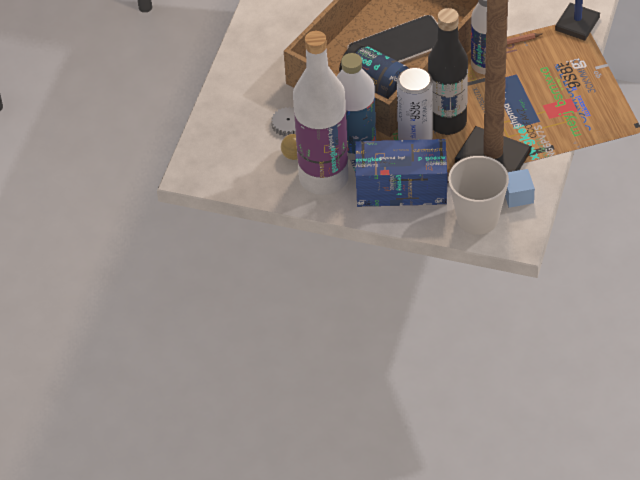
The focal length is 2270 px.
the depth at the cup near (478, 193)?
[A] 3.4 meters [B] 5.2 meters
Answer: A
Estimate depth: the box near (401, 172).
[A] 6.9 meters [B] 3.4 meters [C] 4.8 meters [D] 2.3 meters
Answer: B
Compare the depth of the bottle near (448, 76) and the spot at pixel (74, 93); which is closer to the camera?
[A] the bottle near (448, 76) [B] the spot at pixel (74, 93)
Answer: A
Checking: how far is the gear near (284, 121) from my camera right now?
[A] 3.5 meters [B] 8.4 meters [C] 2.3 meters [D] 5.4 meters
Answer: A
Of the spot at pixel (314, 146) and the spot at pixel (2, 88), which is a longer way from the camera?
[A] the spot at pixel (2, 88) [B] the spot at pixel (314, 146)
Answer: A
